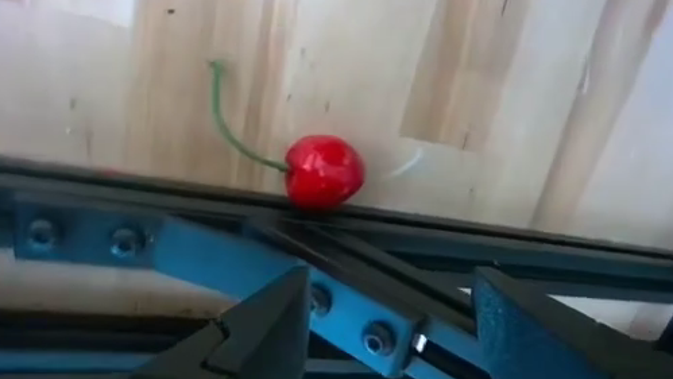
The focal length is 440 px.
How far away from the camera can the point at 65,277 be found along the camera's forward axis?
174 mm

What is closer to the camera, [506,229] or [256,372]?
[256,372]

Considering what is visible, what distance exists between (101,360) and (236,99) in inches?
4.38

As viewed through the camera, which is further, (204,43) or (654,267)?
(654,267)

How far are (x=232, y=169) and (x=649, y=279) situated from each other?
224mm

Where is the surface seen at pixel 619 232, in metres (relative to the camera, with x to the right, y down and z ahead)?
(0.157, 0.024, 0.234)

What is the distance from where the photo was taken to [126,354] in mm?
168

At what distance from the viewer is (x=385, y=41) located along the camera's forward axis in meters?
0.172

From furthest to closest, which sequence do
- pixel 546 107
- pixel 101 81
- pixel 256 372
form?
1. pixel 546 107
2. pixel 101 81
3. pixel 256 372

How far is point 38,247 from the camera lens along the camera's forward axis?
0.141m

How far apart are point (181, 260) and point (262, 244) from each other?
2.9cm

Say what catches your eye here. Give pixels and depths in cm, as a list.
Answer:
- red cherry [324, 171]: 15.8 cm
- dark frame rail [188, 238]: 15.0 cm

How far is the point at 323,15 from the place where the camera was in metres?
0.163

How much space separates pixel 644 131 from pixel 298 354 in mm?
214

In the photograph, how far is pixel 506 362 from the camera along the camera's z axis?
0.271 feet

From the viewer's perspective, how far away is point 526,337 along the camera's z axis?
0.246ft

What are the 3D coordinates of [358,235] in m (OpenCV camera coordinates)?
(0.009, 0.019, 0.178)

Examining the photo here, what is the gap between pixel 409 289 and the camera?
0.141m
